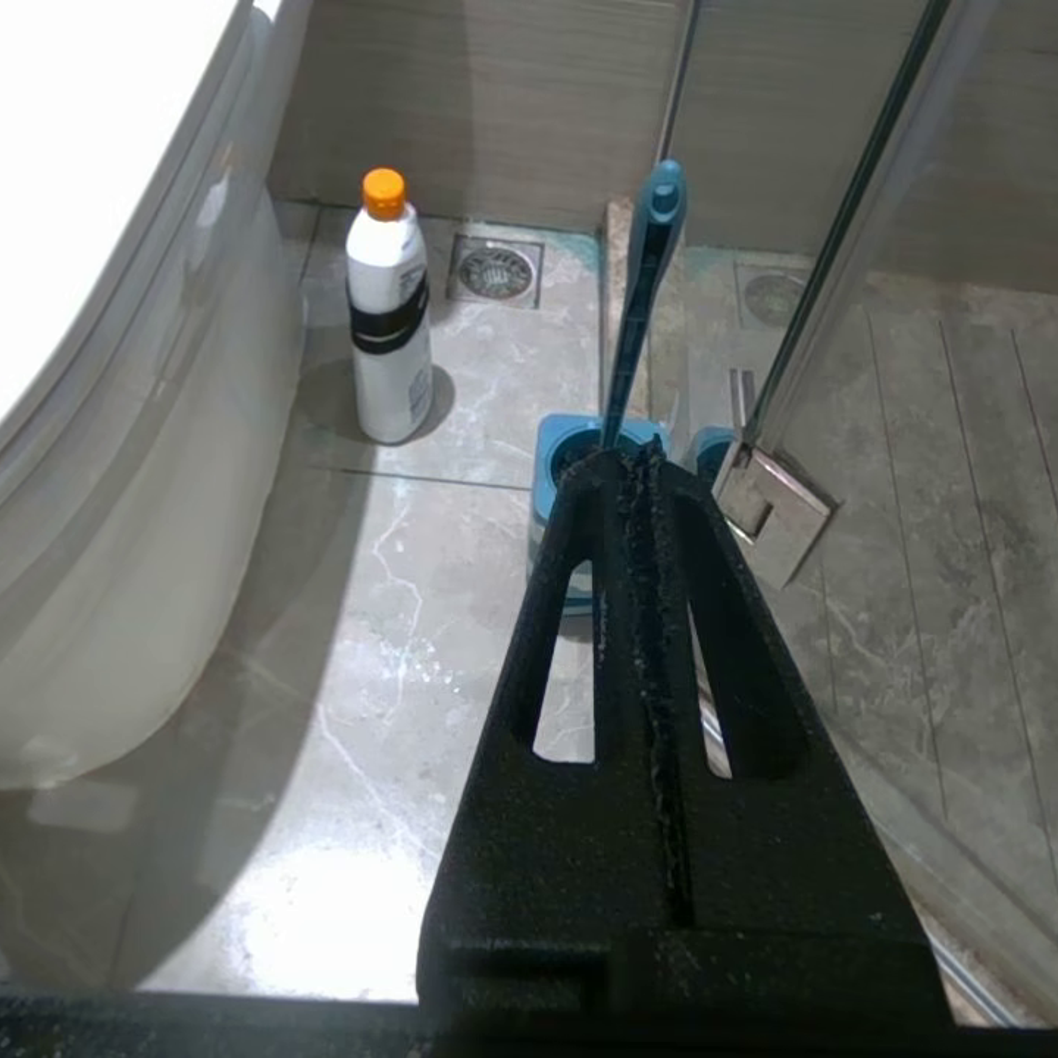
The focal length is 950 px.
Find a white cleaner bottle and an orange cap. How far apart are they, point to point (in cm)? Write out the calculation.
White cleaner bottle: at (387, 259), depth ≈ 73.6 cm
Orange cap: at (379, 181), depth ≈ 72.4 cm
Gap in the image plane ≈ 5.7 cm
Depth gap = 73.6 − 72.4 = 1.2 cm
Total distance = √(gap in the image plane² + depth gap²) = √(5.7² + 1.2²) = 5.8 cm
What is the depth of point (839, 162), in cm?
41.5
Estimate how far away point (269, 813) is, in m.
0.74
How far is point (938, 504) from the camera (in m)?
0.46
